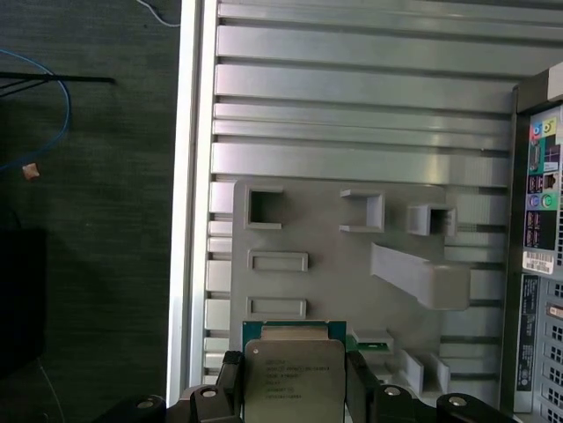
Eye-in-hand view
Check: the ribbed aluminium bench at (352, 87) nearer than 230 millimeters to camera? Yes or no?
No.
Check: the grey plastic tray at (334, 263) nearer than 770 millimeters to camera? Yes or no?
Yes.
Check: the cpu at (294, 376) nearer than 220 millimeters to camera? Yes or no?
Yes.
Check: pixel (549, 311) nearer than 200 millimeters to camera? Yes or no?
No.
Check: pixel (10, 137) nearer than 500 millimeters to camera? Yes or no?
No.
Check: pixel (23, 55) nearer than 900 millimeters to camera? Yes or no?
No.
